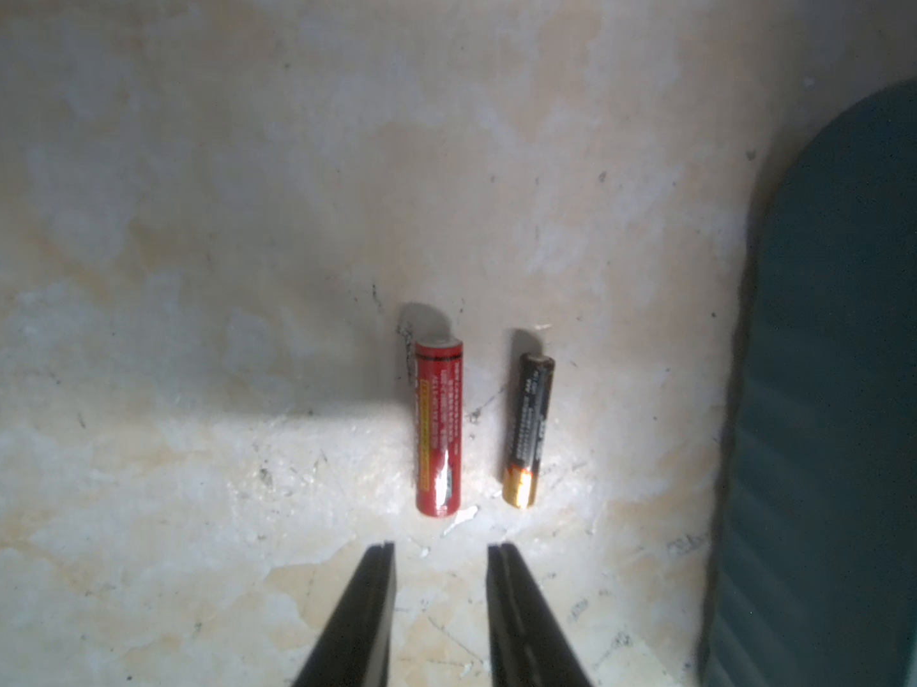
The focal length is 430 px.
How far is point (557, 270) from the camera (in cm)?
12.4
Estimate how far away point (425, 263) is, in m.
0.119
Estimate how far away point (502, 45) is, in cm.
11.0
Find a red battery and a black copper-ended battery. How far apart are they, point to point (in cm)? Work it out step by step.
Red battery: at (439, 354), depth ≈ 11.3 cm
Black copper-ended battery: at (533, 364), depth ≈ 12.0 cm
Offset across the image ≈ 2.6 cm
Depth offset = 12.0 - 11.3 = 0.7 cm
Total distance = √(offset across the image² + depth offset²) = √(2.6² + 0.7²) = 2.7 cm
